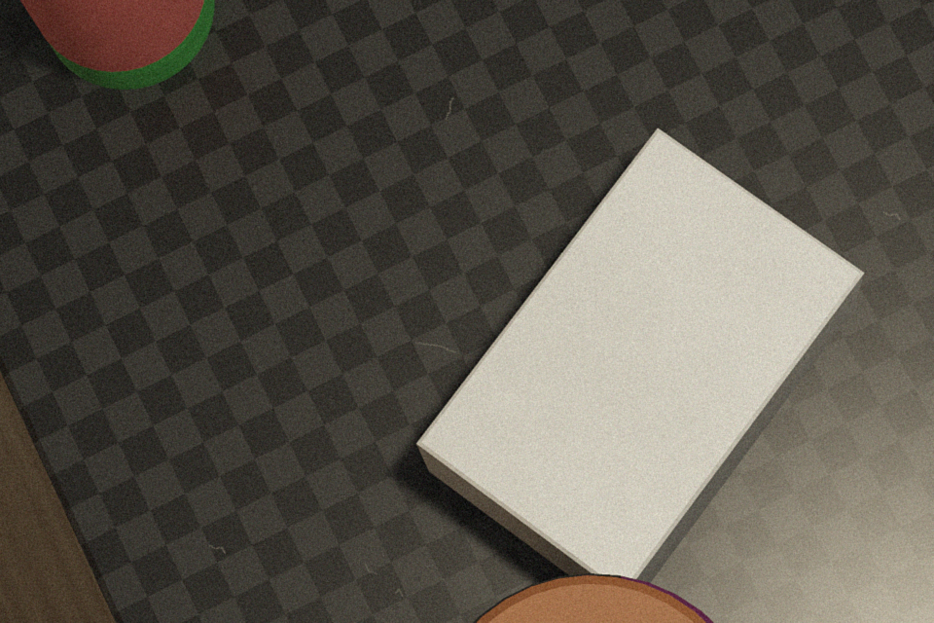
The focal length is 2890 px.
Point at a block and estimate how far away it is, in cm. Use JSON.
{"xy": [641, 367], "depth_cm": 66.3}
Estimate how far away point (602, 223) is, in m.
0.672
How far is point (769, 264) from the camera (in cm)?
66.7
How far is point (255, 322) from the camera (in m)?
0.712
